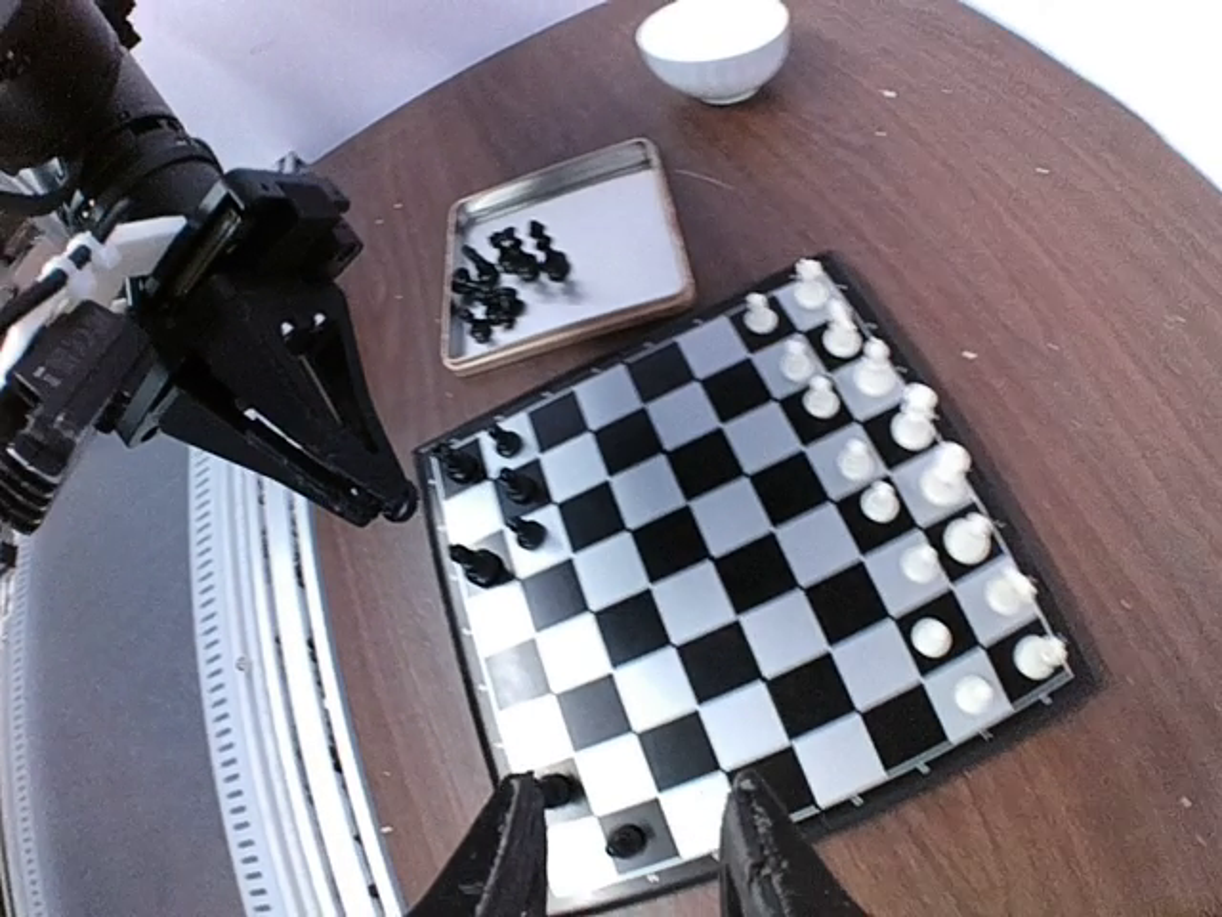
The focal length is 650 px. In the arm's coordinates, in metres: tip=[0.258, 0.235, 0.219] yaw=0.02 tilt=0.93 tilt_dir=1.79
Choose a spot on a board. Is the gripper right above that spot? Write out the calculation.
Board: pixel (711, 616)
Going straight down, the gripper lands at: (749, 775)
Error right in the image ≈ -0.011 m
Error up in the image ≈ 0.075 m
Image right, in the arm's axes = (cos(yaw), sin(yaw)) = (cos(0.02), sin(0.02)) = (1.000, 0.020)
Image up, in the arm's axes = (-sin(yaw), cos(yaw)) = (-0.020, 1.000)
Move = error right × image right + error up × image up = -0.011 × (1.000, 0.020) + 0.075 × (-0.020, 1.000) = (-0.012, 0.075) m
New position = tip + move = (0.258, 0.235) + (-0.012, 0.075) = (0.246, 0.310) m
Distance to move = √((-0.012)² + 0.075²) = 0.076 m
Lined up (within 0.02 m)? 0.076 ≥ 0.02, so no
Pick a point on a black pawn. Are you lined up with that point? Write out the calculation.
Black pawn: pixel (527, 530)
Going straight down, the gripper lands at: (749, 775)
Error right in the image ≈ -0.101 m
Error up in the image ≈ 0.126 m
Image right, in the arm's axes = (cos(yaw), sin(yaw)) = (cos(0.02), sin(0.02)) = (1.000, 0.020)
Image up, in the arm's axes = (-sin(yaw), cos(yaw)) = (-0.020, 1.000)
Move = error right × image right + error up × image up = -0.101 × (1.000, 0.020) + 0.126 × (-0.020, 1.000) = (-0.104, 0.124) m
New position = tip + move = (0.258, 0.235) + (-0.104, 0.124) = (0.154, 0.359) m
Distance to move = √((-0.104)² + 0.124²) = 0.162 m
Lined up (within 0.02 m)? 0.162 ≥ 0.02, so no
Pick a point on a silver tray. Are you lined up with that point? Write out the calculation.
Silver tray: pixel (604, 205)
Going straight down, the gripper lands at: (749, 775)
Error right in the image ≈ -0.064 m
Error up in the image ≈ 0.379 m
Image right, in the arm's axes = (cos(yaw), sin(yaw)) = (cos(0.02), sin(0.02)) = (1.000, 0.020)
Image up, in the arm's axes = (-sin(yaw), cos(yaw)) = (-0.020, 1.000)
Move = error right × image right + error up × image up = -0.064 × (1.000, 0.020) + 0.379 × (-0.020, 1.000) = (-0.072, 0.378) m
New position = tip + move = (0.258, 0.235) + (-0.072, 0.378) = (0.186, 0.613) m
Distance to move = √((-0.072)² + 0.378²) = 0.385 m
Lined up (within 0.02 m)? 0.385 ≥ 0.02, so no
